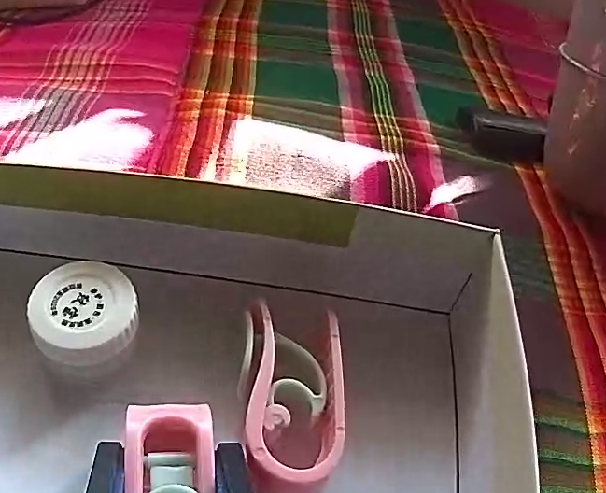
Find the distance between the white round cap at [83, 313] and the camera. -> 0.13m
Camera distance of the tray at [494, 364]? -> 0.13m
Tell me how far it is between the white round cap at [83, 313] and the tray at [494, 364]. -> 0.10m
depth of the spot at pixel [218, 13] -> 0.29m
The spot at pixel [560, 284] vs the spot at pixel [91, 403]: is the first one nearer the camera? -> nope
